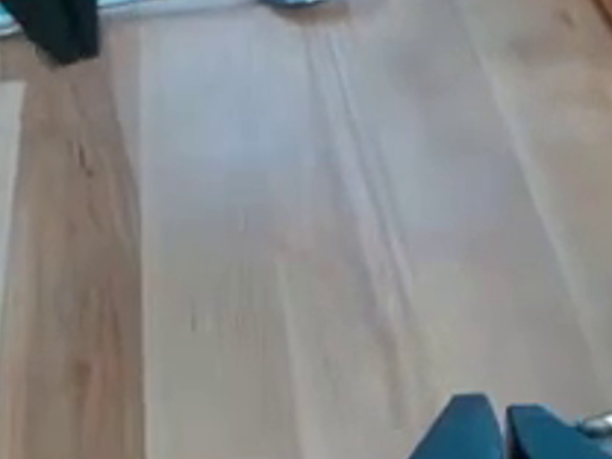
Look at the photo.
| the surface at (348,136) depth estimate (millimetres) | 357 |
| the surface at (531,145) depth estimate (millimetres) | 345 |
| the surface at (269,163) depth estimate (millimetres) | 350 |
